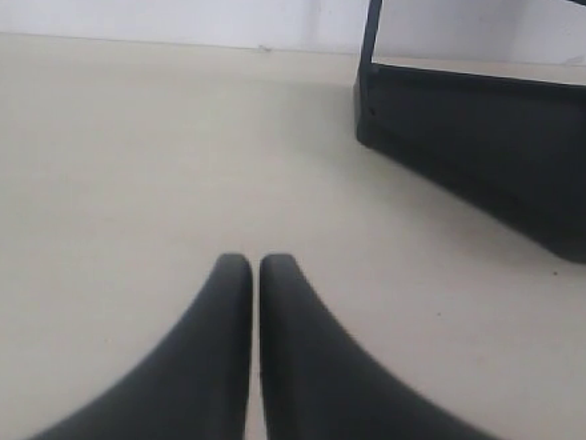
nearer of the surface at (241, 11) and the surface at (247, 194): surface at (247, 194)
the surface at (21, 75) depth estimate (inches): 23
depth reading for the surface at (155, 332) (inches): 14
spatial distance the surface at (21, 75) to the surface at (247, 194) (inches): 11
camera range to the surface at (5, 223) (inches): 17
